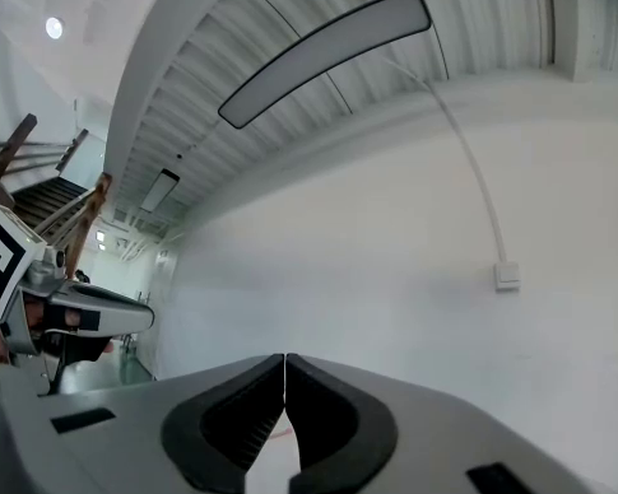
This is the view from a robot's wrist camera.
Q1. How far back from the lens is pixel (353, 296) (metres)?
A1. Around 0.778 m

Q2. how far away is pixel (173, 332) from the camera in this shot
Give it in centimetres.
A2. Around 158.7 cm

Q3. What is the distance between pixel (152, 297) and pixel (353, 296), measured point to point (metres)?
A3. Around 3.106 m

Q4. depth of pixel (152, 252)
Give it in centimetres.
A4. Around 319.0 cm

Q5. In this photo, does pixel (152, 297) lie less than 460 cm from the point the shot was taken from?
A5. Yes

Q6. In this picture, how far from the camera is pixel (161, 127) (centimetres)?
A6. Around 134.1 cm

